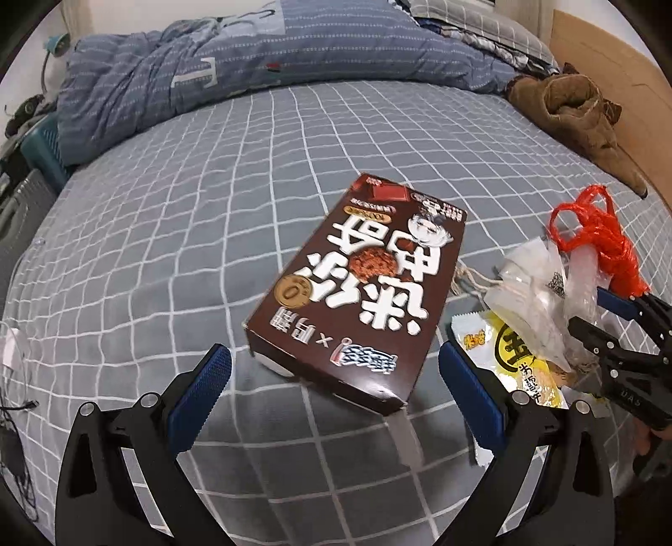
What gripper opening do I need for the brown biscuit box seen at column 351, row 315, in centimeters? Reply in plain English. roughly 8.8 cm
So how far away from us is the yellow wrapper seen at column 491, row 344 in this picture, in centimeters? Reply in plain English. The yellow wrapper seen at column 491, row 344 sits about 15.9 cm away.
